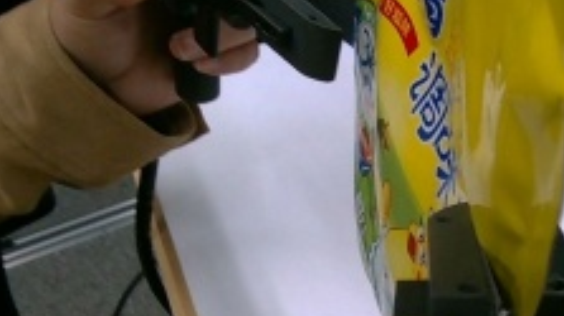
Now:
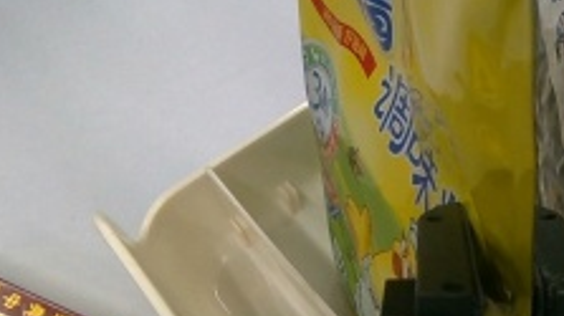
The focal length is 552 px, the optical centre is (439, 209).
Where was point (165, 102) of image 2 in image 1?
out of view
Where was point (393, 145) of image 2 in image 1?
moved
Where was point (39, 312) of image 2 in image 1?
out of view
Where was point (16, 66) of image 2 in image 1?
hidden
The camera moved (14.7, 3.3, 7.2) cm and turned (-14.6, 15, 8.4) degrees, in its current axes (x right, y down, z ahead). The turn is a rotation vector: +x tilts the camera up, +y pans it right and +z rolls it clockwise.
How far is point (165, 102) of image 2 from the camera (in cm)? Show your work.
Same point in image 1: out of view, so can't triangulate
Depth ≈ 28.8 cm
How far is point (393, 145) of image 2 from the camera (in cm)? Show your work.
Same point in image 1: it moved, so can't triangulate
Depth ≈ 12.6 cm
